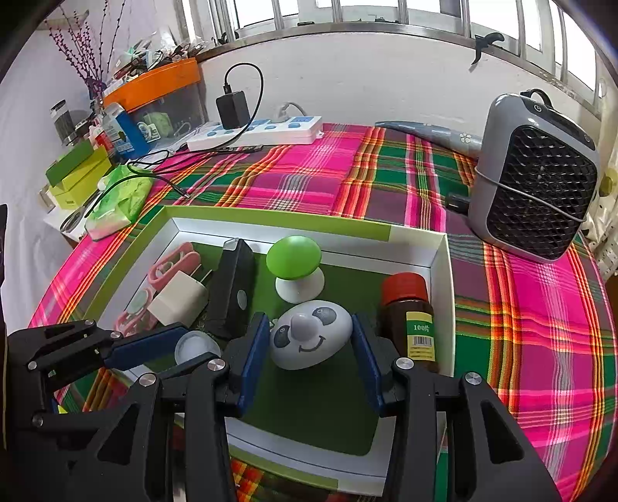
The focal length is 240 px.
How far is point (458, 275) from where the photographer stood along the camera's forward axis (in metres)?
0.15

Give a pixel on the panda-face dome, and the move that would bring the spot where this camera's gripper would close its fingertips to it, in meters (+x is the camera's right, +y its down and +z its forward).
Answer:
[311, 335], offset (0.001, -0.002, -0.024)

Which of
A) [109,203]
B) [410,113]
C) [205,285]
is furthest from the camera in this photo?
[410,113]

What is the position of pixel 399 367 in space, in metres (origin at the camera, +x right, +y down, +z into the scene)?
(0.033, 0.038, 0.073)

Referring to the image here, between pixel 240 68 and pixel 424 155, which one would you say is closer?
pixel 424 155

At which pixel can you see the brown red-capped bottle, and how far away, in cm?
(411, 315), 10.5 cm

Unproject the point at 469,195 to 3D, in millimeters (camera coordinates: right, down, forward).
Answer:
(179, -71, 211)

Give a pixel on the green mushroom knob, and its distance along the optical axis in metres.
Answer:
[294,267], 0.136 metres

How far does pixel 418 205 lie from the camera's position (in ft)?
0.66

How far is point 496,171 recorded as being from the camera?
122mm

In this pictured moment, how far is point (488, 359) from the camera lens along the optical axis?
0.11 metres

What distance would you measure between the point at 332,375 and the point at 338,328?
1.37 inches

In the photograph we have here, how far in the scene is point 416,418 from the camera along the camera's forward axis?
0.166ft

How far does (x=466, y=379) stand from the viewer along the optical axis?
6.1 cm

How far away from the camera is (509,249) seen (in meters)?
0.15

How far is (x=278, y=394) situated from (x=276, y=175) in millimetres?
224

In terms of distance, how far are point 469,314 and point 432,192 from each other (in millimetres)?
143

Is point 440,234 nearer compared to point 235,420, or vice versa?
point 235,420

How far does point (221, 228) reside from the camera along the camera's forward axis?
0.19 metres

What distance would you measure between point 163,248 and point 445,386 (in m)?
0.24
